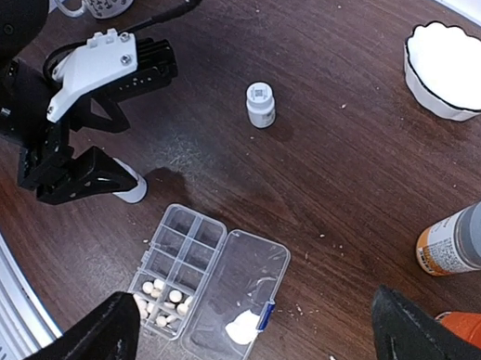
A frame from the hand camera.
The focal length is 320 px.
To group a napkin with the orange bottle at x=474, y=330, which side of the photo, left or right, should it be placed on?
right
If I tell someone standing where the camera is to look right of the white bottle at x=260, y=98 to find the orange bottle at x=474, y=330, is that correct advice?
yes
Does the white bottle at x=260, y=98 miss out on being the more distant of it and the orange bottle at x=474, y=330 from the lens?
no
